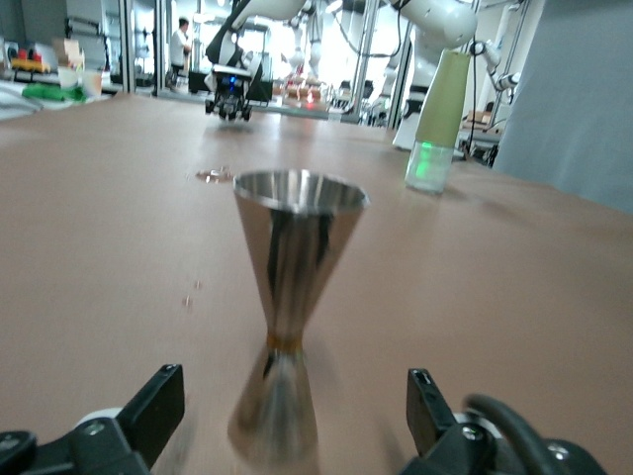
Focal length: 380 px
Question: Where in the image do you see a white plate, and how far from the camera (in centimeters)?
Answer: White plate not found.

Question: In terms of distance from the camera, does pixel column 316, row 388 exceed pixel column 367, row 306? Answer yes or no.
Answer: No.

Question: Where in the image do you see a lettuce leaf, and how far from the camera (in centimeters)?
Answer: Not in the image.

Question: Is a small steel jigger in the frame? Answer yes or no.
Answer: Yes.

